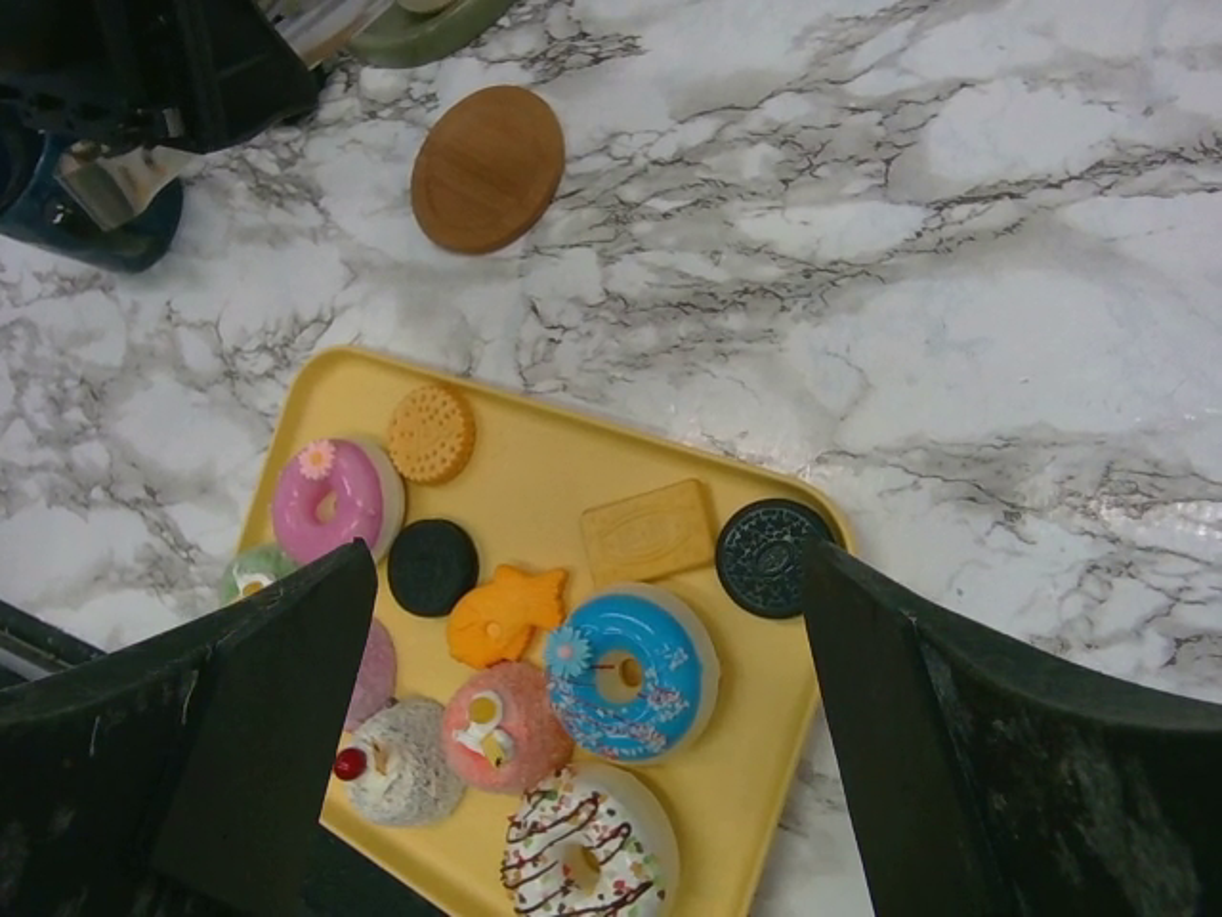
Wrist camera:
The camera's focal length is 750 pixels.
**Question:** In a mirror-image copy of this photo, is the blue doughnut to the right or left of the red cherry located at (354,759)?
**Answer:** left

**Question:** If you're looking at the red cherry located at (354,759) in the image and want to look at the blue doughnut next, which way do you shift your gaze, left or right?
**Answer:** right

